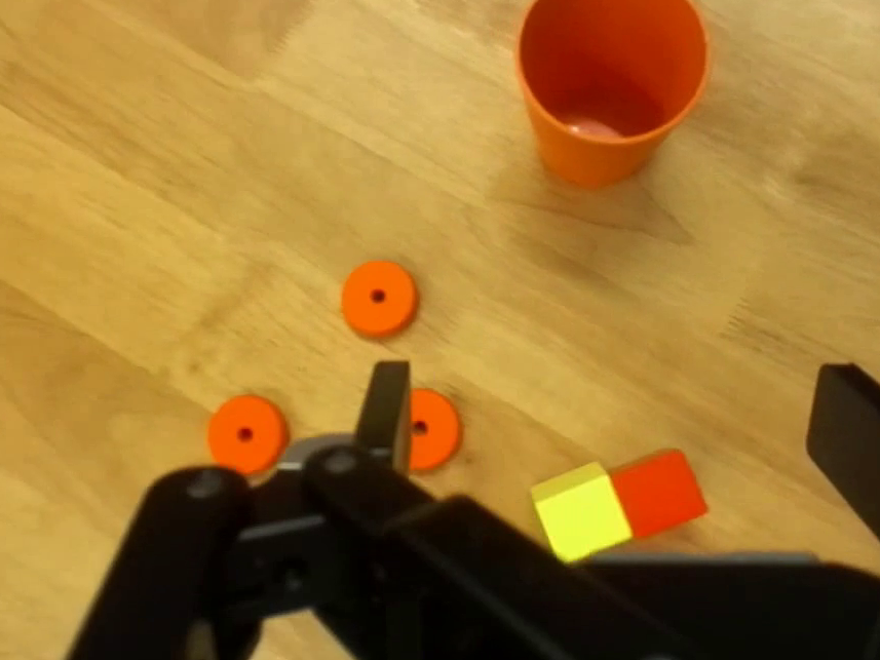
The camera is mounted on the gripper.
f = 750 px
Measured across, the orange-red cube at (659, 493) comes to 33mm.
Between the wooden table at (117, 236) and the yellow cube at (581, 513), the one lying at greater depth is the wooden table.
